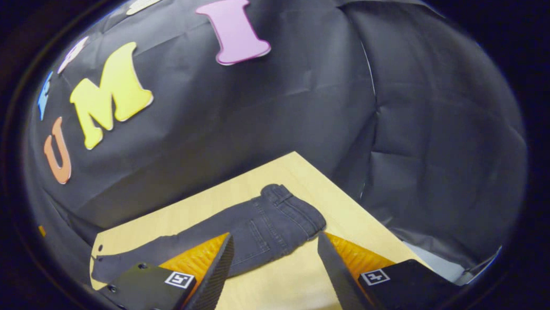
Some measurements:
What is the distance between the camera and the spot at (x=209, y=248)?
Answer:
The spot at (x=209, y=248) sits 10.4 centimeters from the camera.
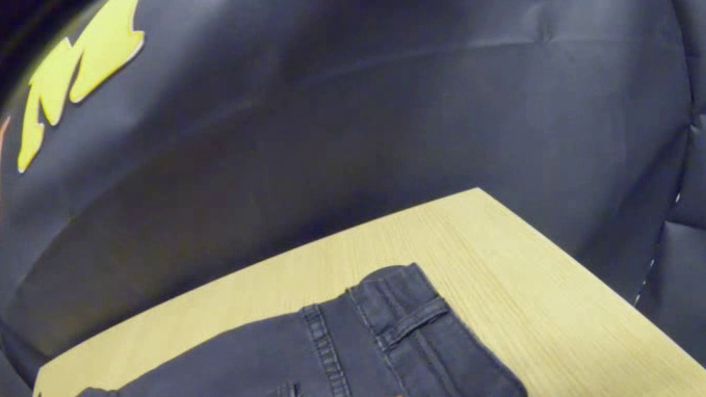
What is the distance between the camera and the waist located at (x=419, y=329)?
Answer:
The waist located at (x=419, y=329) sits 16.3 centimeters from the camera.
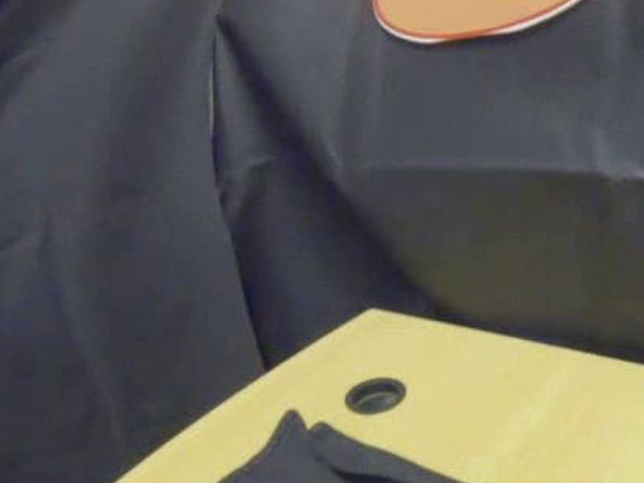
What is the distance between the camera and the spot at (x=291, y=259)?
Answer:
The spot at (x=291, y=259) sits 72.8 centimeters from the camera.
